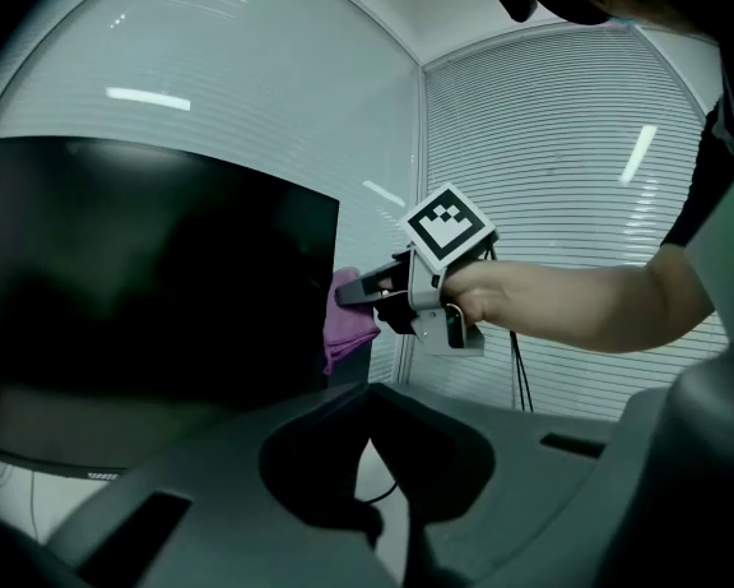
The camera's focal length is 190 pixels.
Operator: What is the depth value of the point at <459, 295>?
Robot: approximately 17.7cm
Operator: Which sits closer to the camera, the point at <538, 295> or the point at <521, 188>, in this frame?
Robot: the point at <538, 295>
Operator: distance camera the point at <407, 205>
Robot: approximately 68.0cm
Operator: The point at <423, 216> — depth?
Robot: approximately 16.3cm
